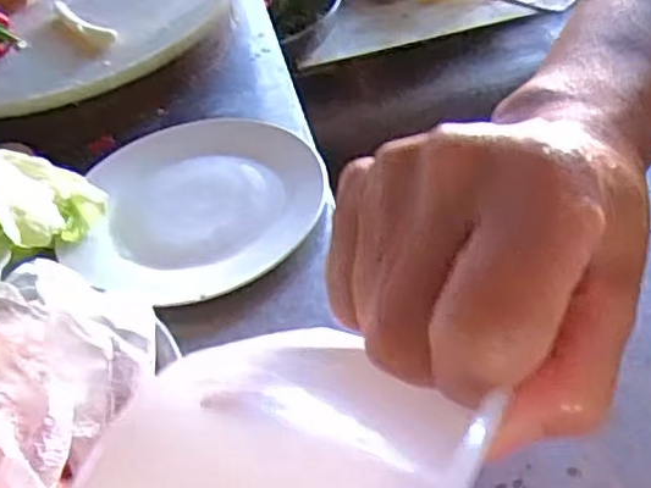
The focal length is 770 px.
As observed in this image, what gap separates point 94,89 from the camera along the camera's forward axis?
0.789 m

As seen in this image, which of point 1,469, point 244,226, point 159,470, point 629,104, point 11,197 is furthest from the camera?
point 244,226

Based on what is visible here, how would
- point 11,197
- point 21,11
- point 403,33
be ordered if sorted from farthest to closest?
point 403,33 > point 21,11 > point 11,197

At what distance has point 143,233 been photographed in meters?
0.701

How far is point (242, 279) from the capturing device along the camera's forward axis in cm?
63.6

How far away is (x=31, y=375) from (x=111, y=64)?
1.425ft

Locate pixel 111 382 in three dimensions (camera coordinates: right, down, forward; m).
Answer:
(-0.120, 0.078, 0.438)

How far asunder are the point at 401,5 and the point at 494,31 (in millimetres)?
289

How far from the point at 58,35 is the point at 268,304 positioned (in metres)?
0.444

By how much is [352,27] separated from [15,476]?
200.7 centimetres

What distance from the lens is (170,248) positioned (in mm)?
687

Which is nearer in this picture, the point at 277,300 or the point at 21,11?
the point at 277,300

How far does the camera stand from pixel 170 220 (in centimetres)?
71.6

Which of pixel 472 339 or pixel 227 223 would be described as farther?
pixel 227 223

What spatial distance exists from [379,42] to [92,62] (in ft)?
4.989

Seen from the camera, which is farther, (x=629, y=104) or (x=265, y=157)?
(x=265, y=157)

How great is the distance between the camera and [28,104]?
30.90 inches

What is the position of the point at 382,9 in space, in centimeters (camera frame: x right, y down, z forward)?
(17.3, -70.9, 231.0)

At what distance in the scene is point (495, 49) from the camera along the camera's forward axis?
229.2 cm

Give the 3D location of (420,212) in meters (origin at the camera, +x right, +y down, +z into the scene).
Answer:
(0.022, -0.007, 0.176)

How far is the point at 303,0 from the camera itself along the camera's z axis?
2407 millimetres

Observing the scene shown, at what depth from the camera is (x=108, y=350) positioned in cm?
44.6

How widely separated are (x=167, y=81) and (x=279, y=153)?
7.96 inches
